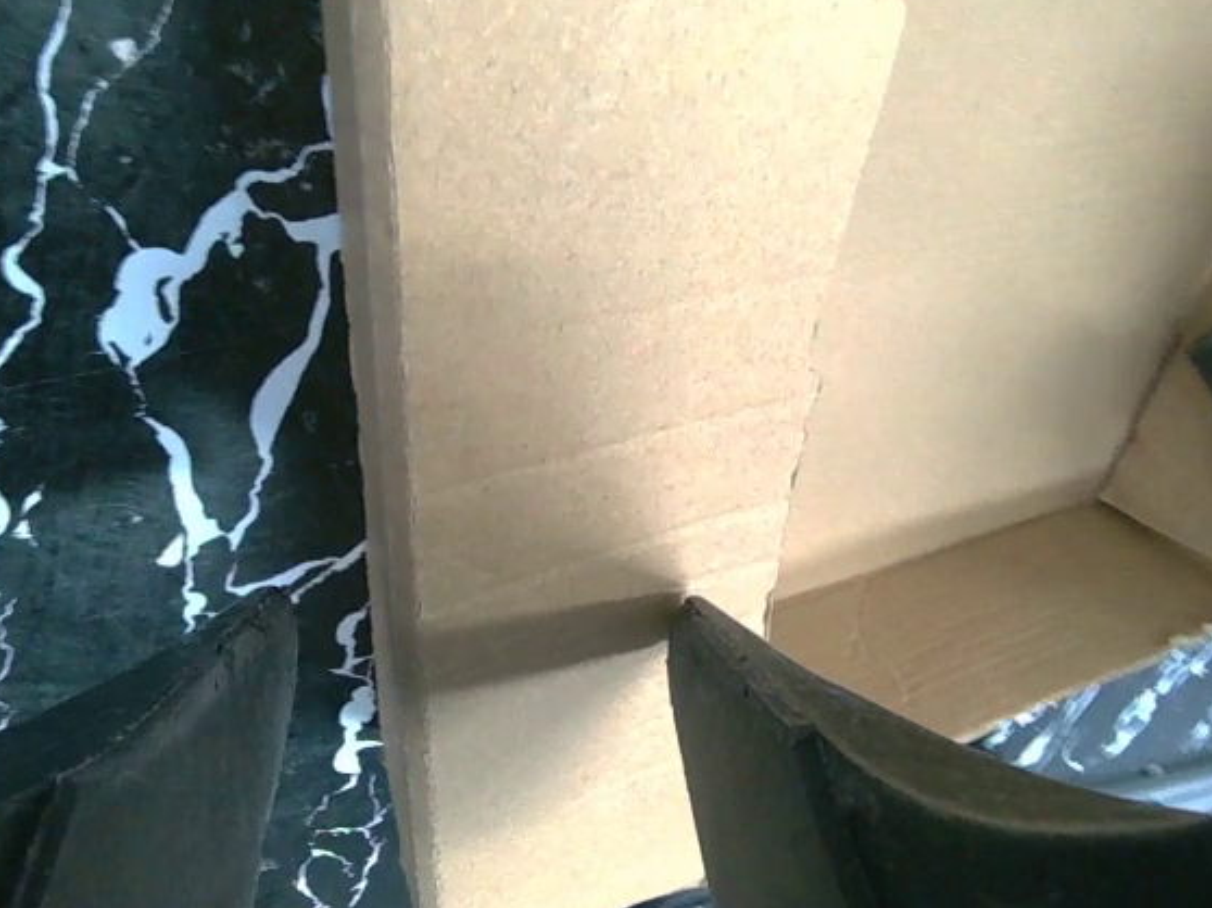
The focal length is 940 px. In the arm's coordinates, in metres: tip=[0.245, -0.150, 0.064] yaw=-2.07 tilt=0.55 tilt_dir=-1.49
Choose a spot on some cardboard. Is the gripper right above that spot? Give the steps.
Cardboard: pixel (1141, 177)
Spot straight below the gripper: (478, 613)
Error right in the image ≈ 0.205 m
Error up in the image ≈ 0.038 m
Image right, in the arm's axes = (cos(yaw), sin(yaw)) = (cos(-2.07), sin(-2.07)) = (-0.479, -0.878)
Image up, in the arm's axes = (-sin(yaw), cos(yaw)) = (0.878, -0.479)
Move = error right × image right + error up × image up = 0.205 × (-0.479, -0.878) + 0.038 × (0.878, -0.479) = (-0.065, -0.198) m
Target = tip + move = (0.245, -0.150) + (-0.065, -0.198) = (0.180, -0.348) m
Distance to move = √((-0.065)² + (-0.198)²) = 0.208 m
Lined up (within 0.02 m)? 0.208 ≥ 0.02, so no
